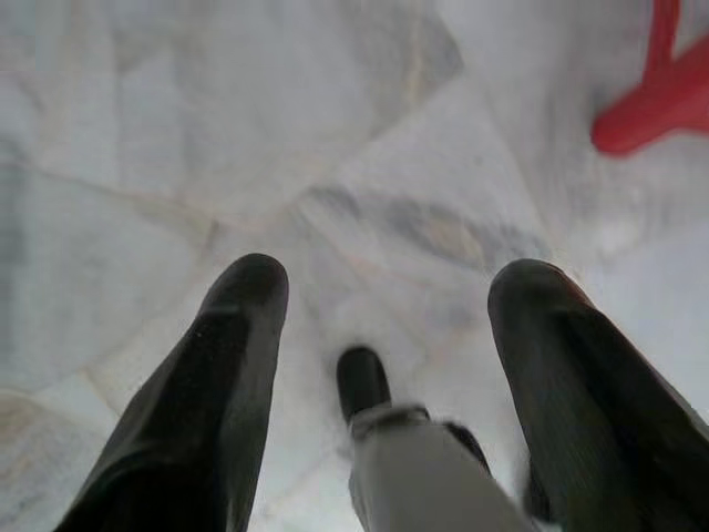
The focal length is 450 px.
**0.3 meters: is the surface at (x=530, y=225) farther than that from the camera?**
yes

**How far does the camera sit from the surface at (x=447, y=321)?**
0.661 meters

**Tell me the distance between the camera and the surface at (x=91, y=316).**
0.651 meters

**Measure the surface at (x=374, y=302) to the surface at (x=454, y=234), straight line.**
0.156 meters

**Next, the distance between the surface at (x=530, y=225) and the surface at (x=628, y=149).**
0.184 meters

